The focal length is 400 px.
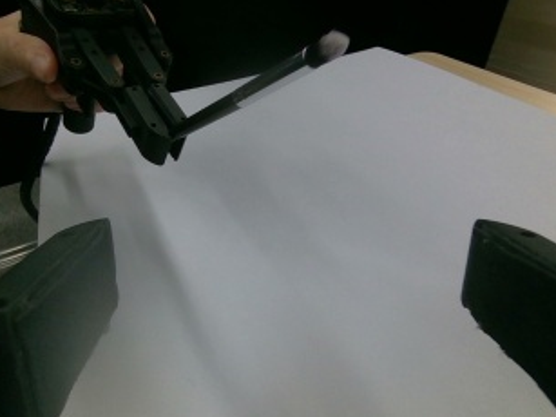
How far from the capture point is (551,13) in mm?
1381

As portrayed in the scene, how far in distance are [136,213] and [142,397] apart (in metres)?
0.16

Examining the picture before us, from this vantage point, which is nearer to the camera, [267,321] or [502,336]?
[502,336]

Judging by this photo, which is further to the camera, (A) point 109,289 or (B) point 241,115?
(B) point 241,115

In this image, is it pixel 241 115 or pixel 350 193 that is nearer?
pixel 350 193

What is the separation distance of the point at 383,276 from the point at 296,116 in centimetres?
24.0

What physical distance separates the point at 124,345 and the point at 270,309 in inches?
3.46

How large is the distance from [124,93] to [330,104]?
30.1 centimetres

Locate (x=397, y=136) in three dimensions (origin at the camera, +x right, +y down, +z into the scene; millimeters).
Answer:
(118, -71, 397)

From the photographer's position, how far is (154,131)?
20.2 cm

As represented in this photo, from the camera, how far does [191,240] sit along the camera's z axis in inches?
11.41

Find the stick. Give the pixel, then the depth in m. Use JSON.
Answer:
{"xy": [261, 86], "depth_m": 0.150}

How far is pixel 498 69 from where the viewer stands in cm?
160.3

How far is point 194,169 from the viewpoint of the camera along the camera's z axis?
36.6cm

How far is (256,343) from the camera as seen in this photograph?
0.22 m

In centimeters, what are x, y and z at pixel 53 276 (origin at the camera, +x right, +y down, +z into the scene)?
(-3.9, 1.2, 6.5)

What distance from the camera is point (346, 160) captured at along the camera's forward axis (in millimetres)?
368

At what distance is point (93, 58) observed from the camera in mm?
210
